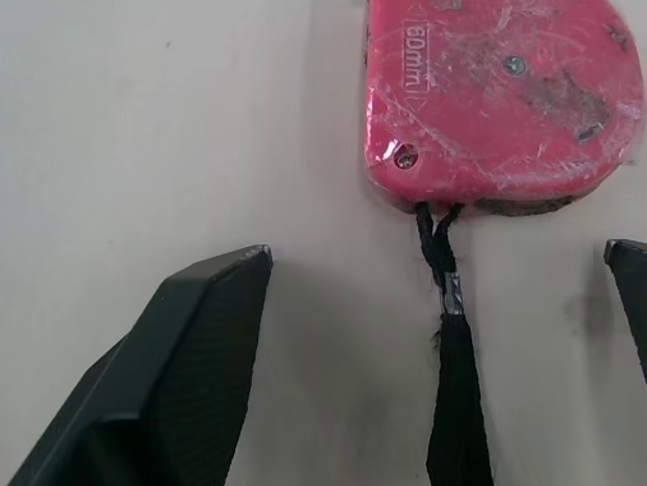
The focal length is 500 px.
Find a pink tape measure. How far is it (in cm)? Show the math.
Location: (503, 83)
Edge pixels: (366, 83), (642, 83)
Span in pixels = 642 - 366 = 276 px
Actual span ≈ 5.8 cm
Distance from the camera = focal length × actual span / span in pixels = 500 × 5.8 / 276 = 10.5 cm
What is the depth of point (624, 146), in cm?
10.0
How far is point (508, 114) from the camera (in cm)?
9.9
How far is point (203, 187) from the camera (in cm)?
11.2
